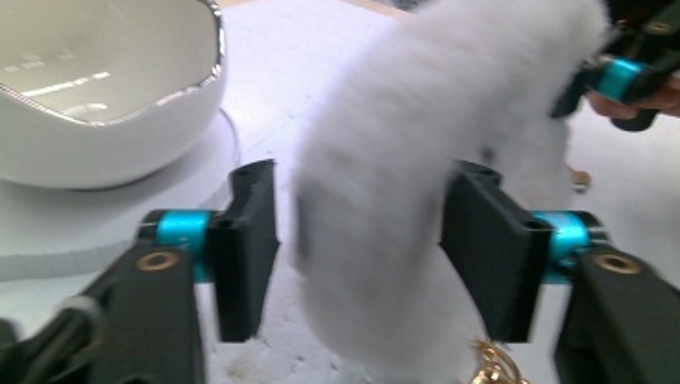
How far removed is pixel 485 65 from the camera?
11.8 cm

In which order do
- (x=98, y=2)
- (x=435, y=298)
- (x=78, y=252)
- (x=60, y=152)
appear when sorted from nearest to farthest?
(x=435, y=298)
(x=60, y=152)
(x=78, y=252)
(x=98, y=2)

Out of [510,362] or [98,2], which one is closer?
[510,362]

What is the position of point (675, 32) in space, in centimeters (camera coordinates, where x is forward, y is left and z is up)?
(15.8, -12.9, 6.2)

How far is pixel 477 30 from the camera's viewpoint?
114mm

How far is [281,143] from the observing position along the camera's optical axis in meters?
0.283

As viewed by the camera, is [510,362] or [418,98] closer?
[418,98]

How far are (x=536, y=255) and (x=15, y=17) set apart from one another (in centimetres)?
26.9

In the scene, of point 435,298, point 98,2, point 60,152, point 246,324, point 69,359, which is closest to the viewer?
point 69,359

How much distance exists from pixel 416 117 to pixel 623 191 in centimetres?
28.8

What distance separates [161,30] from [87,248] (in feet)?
0.420

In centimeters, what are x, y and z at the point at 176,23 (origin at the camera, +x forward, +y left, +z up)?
(21.8, 9.1, 9.4)

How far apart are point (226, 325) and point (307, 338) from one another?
9.8 centimetres

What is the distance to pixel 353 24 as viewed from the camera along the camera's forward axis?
0.501m

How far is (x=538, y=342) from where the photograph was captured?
0.635 feet

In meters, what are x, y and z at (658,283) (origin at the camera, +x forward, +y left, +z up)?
(0.066, -0.051, -0.015)

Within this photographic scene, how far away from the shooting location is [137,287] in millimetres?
63

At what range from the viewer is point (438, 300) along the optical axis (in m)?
0.124

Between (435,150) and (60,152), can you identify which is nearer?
(435,150)

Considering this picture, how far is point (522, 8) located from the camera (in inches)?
4.85

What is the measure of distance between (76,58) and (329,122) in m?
0.210

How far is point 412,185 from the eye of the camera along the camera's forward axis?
102 mm

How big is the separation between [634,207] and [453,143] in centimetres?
26.7
